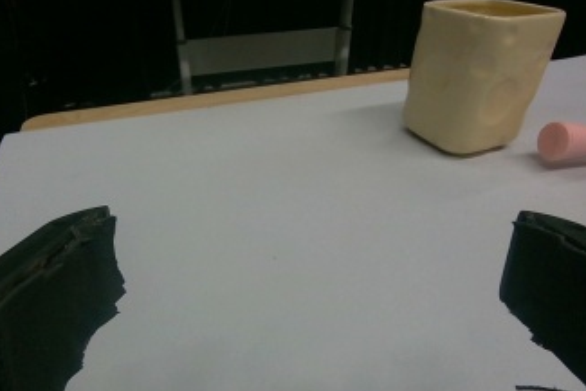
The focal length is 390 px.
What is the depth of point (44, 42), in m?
1.523
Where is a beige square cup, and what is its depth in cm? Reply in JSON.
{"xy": [485, 42], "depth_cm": 27.8}
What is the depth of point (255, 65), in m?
1.796
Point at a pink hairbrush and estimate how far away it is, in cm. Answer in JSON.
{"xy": [568, 141], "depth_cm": 30.1}
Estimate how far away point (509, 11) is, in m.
0.331
